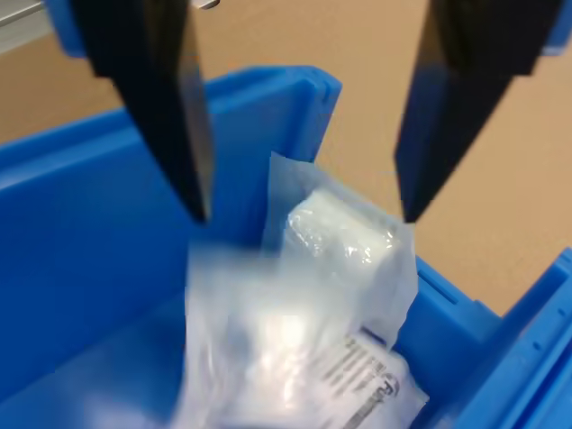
- Seen from the camera, which is farther off, pixel (58, 70) or pixel (315, 405)?
- Pixel (58, 70)
- Compute the depth of the bin seen at (78, 232) in camera coordinates.
- Roughly 217 millimeters
- Which one is more distant from the lens: pixel (213, 407) or pixel (42, 28)?
- Pixel (42, 28)
- Any idea how far the bin seen at (78, 232) is from pixel (349, 55)?
- Roughly 278 millimeters
- distance camera pixel (352, 251)
- Roughly 246 millimeters
- In this picture, how far from the camera is pixel (349, 55)?
- Roughly 427 millimeters
- how far is pixel (42, 28) from pixel (315, 405) in real life
- Roughly 339 millimeters
- What is the distance between the camera and pixel (350, 396)?
- Roughly 249 millimeters
